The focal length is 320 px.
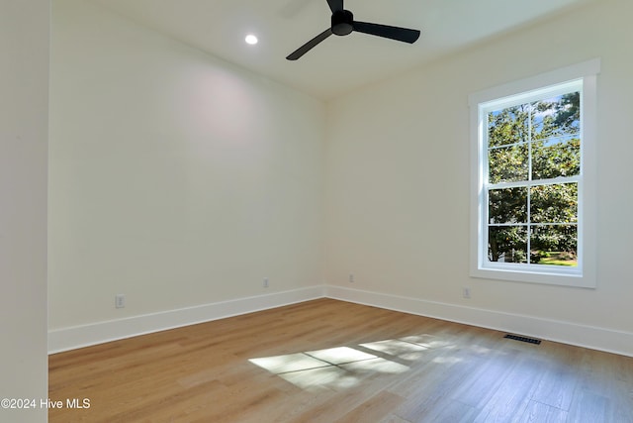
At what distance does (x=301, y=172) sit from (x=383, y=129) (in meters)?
1.31

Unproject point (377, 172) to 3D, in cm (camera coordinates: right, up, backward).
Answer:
(84, 53, -444)

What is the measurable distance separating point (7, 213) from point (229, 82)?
3224 mm

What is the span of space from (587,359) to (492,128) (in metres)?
2.34

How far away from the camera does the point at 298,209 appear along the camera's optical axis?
4672 millimetres

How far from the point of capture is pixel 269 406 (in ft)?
6.03

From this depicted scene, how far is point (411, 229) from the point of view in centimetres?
405

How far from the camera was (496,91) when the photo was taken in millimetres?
3412

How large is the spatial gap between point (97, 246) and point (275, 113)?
264cm

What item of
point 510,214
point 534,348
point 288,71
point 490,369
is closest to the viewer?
point 490,369

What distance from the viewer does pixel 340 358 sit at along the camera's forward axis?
255cm

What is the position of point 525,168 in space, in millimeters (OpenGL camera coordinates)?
(2169, 441, -3342)

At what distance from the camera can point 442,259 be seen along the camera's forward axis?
3766 millimetres

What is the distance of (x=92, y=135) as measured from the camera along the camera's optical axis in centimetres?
287

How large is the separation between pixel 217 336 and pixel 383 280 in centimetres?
222

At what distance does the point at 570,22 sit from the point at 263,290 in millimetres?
4270

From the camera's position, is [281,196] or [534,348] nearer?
[534,348]

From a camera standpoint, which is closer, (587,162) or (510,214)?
(587,162)

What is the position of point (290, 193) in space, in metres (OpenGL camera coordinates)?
(-0.37, 0.25, -4.56)

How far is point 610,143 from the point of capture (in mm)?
2781

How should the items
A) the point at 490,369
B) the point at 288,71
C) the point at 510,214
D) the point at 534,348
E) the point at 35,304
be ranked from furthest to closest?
the point at 288,71, the point at 510,214, the point at 534,348, the point at 490,369, the point at 35,304

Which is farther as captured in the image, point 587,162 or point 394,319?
point 394,319

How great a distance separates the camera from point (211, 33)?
329cm
